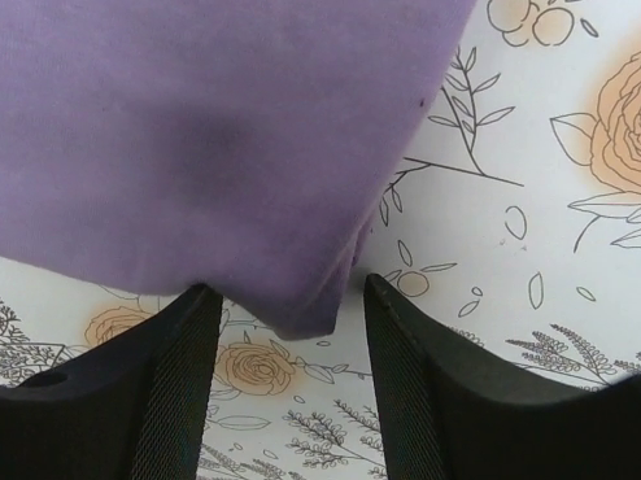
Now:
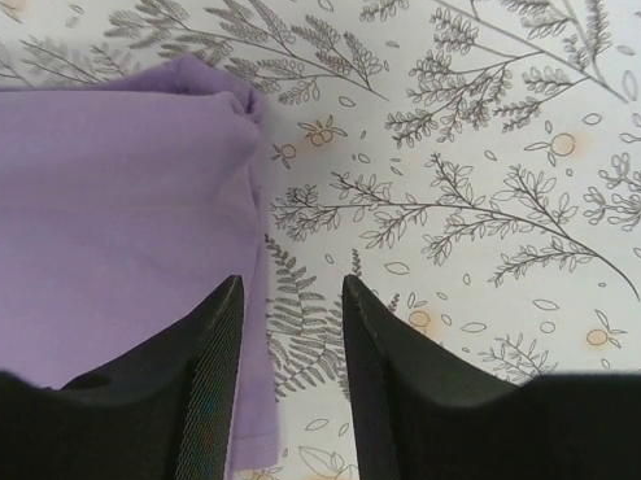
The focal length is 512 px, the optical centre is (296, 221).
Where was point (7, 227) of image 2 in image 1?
out of view
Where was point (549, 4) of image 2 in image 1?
out of view
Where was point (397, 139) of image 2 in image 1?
out of view
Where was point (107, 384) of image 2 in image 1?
on the gripper
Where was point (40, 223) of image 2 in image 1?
out of view
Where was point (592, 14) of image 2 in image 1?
out of view
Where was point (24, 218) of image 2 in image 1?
out of view
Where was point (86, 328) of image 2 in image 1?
out of view
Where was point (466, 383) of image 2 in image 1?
on the gripper
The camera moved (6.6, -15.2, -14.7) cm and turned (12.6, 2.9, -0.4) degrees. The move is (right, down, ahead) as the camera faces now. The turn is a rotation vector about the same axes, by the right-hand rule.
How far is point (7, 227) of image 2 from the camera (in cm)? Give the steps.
Match in image 1: out of view, so can't triangulate
Estimated depth ≈ 20.6 cm
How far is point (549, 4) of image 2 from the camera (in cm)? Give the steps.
Match in image 1: out of view, so can't triangulate
Estimated depth ≈ 18.3 cm
